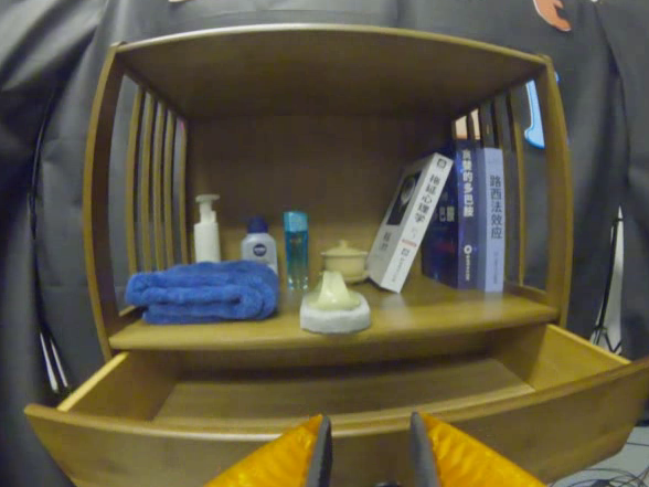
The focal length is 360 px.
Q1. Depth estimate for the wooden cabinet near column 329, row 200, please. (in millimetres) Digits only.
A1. 704

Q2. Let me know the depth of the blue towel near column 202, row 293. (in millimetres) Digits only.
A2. 386

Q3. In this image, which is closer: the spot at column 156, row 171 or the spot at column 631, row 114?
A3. spot at column 156, row 171

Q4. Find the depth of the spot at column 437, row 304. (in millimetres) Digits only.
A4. 451

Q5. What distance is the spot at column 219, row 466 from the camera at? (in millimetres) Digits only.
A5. 182

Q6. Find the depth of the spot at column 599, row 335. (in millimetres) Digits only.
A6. 923

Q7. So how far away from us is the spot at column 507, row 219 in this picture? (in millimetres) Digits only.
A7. 501

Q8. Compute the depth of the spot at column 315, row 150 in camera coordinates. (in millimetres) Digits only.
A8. 695

